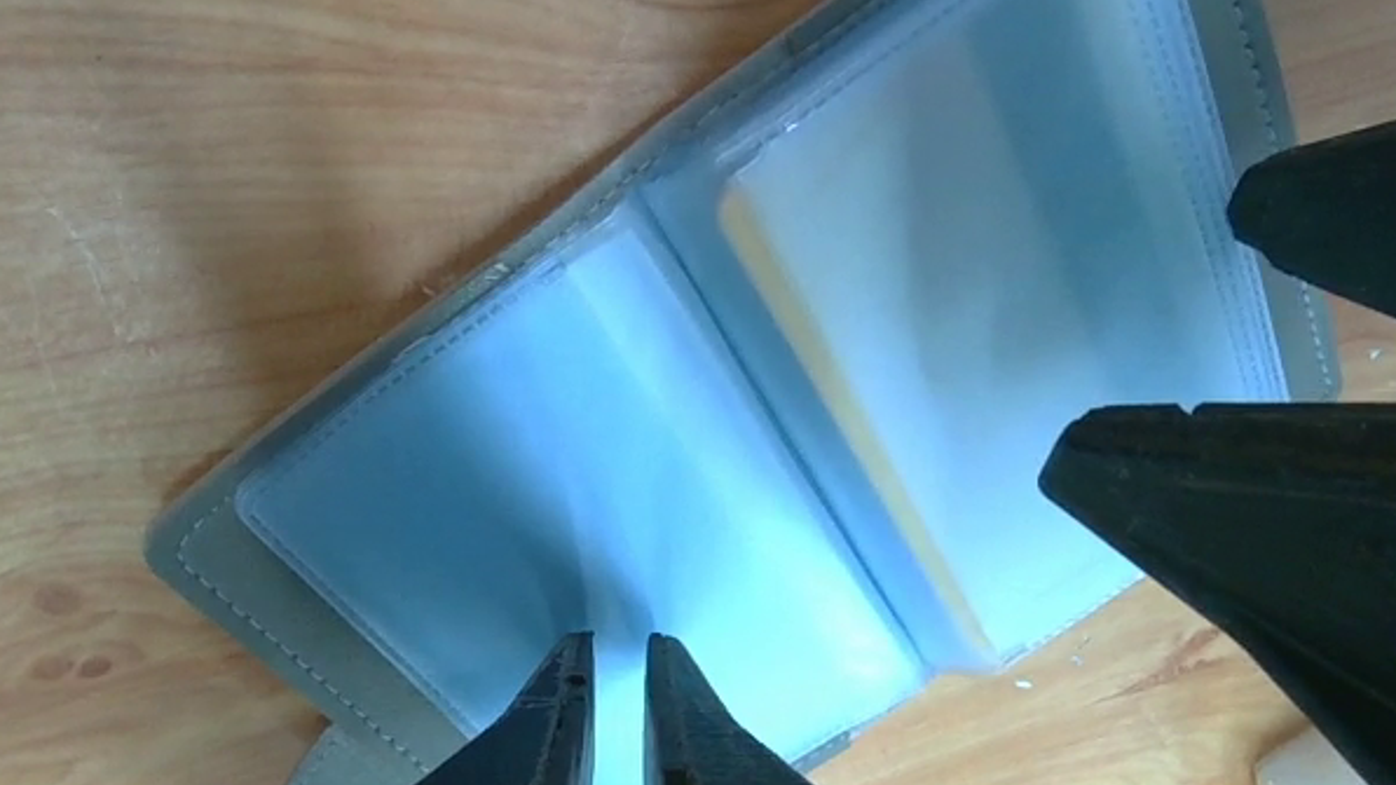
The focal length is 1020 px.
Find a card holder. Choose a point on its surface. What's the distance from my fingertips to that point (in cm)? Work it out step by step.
Where the fingertips would meet: pixel (615, 654), depth ≈ 14.9 cm
Card holder: pixel (699, 437), depth ≈ 13.9 cm
Ahead = object depth - fingertip depth = 13.9 - 14.9 = -1.0 cm
Right of the fingertips ≈ 1.1 cm
Down from the fingertips ≈ -3.1 cm
Total distance = √(ahead² + right² + down²) = √((-1.0)² + 1.1² + (-3.1)²) = 3.4 cm
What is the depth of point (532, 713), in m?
0.109
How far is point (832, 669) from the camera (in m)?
0.163
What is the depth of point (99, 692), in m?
0.140
